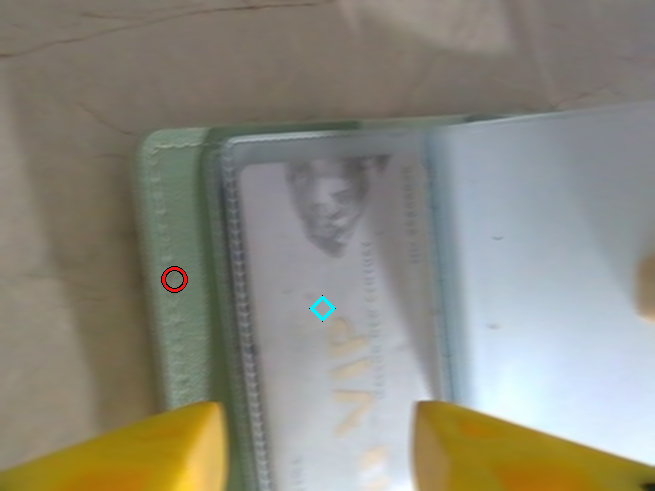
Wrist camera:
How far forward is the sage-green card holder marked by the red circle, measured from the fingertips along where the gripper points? 0.8 inches
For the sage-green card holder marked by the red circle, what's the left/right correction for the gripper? 1.1 inches to the left
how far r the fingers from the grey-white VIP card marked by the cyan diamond 1.3 inches
